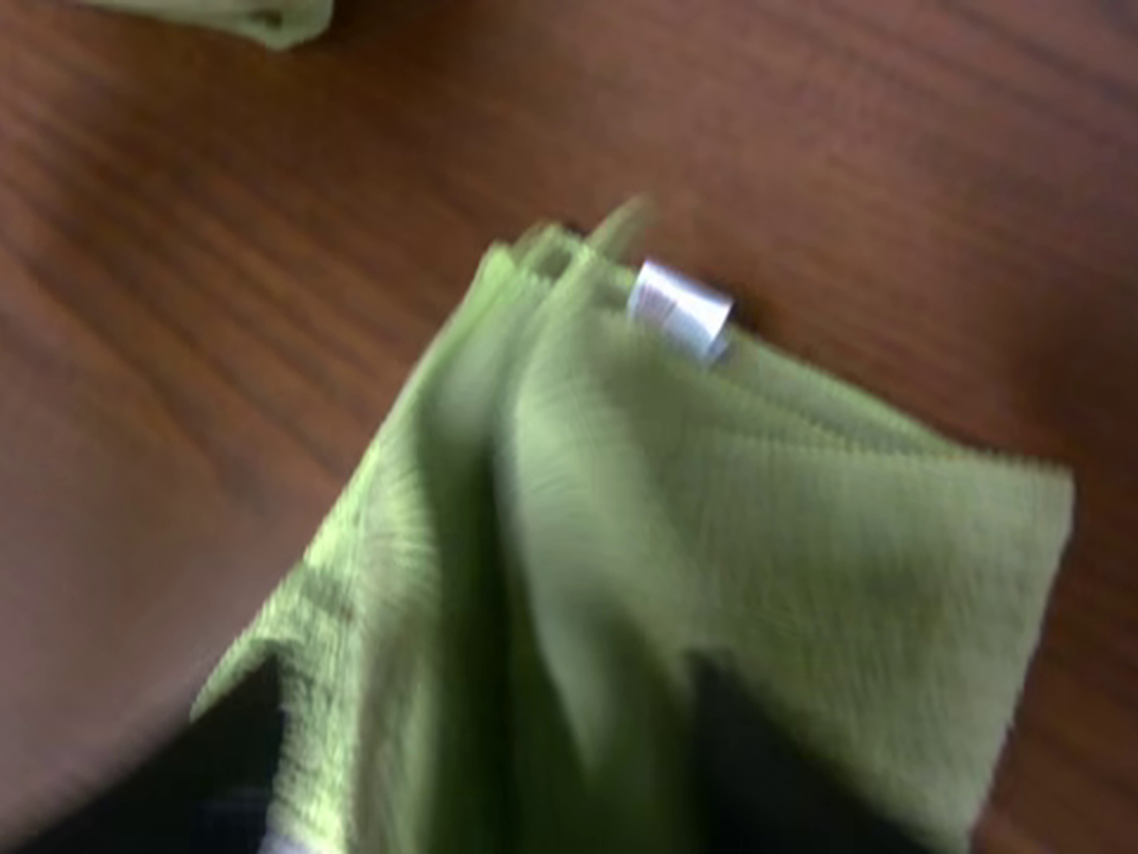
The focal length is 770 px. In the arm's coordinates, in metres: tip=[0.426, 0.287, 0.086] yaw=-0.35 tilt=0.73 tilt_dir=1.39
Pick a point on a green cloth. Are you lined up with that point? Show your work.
Green cloth: at (622, 508)
Going straight down, the gripper lands at: (534, 683)
Error right in the image ≈ 0.020 m
Error up in the image ≈ 0.037 m
Image right, in the arm's axes = (cos(yaw), sin(yaw)) = (cos(-0.35), sin(-0.35)) = (0.939, -0.343)
Image up, in the arm's axes = (-sin(yaw), cos(yaw)) = (0.343, 0.939)
Move = error right · image right + error up · image up = 0.020 · (0.939, -0.343) + 0.037 · (0.343, 0.939) = (0.031, 0.028) m
Target = tip + move = (0.426, 0.287) + (0.031, 0.028) = (0.457, 0.315) m
Length of the move = √(0.031² + 0.028²) = 0.042 m
Lined up (within 0.02 m)? 0.042 ≥ 0.02, so no
